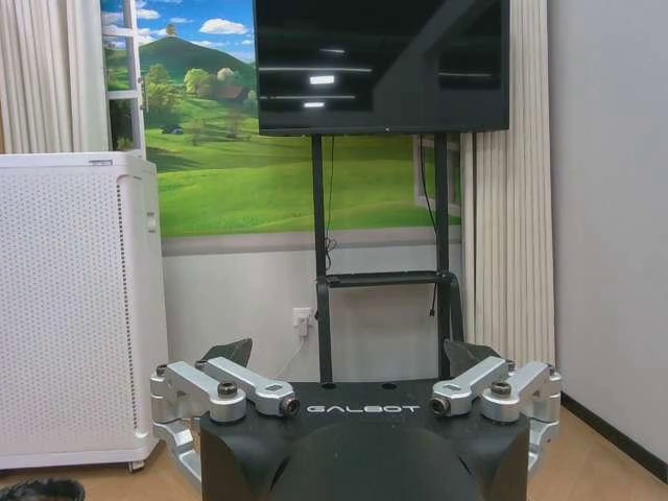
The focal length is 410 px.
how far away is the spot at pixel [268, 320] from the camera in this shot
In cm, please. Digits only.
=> 184.2
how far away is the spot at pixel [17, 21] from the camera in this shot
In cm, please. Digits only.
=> 155.7
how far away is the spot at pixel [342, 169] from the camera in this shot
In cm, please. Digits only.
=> 179.3
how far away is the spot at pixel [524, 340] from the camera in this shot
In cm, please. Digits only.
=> 173.1
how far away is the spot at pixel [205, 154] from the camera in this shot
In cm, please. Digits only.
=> 176.8
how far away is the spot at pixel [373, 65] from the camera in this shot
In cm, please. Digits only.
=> 151.6
